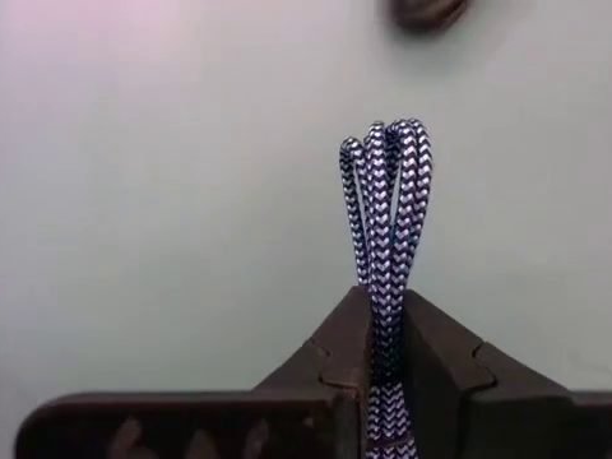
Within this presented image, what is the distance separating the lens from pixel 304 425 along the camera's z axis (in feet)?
0.113

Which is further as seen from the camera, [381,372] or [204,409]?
[381,372]

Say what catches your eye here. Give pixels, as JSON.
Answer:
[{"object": "light blue cable", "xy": [384, 179]}]

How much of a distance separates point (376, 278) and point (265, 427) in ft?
0.198

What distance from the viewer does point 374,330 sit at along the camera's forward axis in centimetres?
8.7

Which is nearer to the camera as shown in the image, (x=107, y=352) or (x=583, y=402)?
(x=583, y=402)

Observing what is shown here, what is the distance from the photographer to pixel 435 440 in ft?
0.220

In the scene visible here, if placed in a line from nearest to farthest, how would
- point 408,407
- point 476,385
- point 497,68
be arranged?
point 476,385
point 408,407
point 497,68

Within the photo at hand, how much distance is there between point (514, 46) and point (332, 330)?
0.820 feet

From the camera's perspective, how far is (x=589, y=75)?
238mm

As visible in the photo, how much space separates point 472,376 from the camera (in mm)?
59

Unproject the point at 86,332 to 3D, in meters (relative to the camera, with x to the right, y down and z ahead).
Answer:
(-0.128, 0.060, 0.253)

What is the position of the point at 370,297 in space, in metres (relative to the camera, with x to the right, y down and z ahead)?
(0.015, 0.015, 0.092)

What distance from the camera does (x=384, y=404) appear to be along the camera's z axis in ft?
0.296

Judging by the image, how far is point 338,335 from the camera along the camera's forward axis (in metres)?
0.076

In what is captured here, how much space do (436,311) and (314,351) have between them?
32mm

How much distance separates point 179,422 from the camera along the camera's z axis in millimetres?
35
